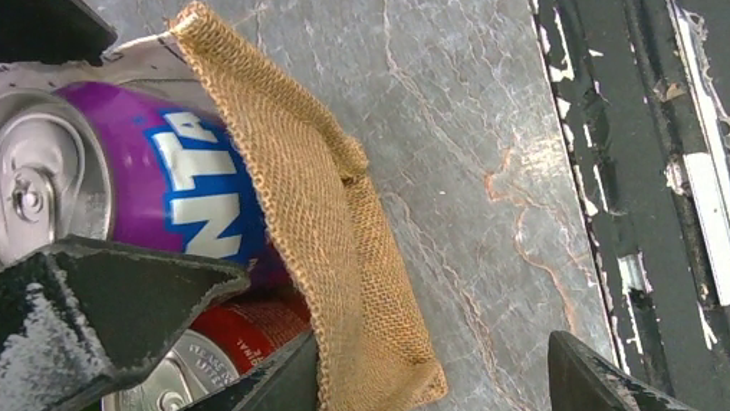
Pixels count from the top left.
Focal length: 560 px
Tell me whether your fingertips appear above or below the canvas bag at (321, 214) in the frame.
Below.
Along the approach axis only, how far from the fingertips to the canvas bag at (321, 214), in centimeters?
4 centimeters.
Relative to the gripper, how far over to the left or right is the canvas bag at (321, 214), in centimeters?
Left 3 centimeters.
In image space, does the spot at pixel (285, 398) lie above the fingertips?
No.
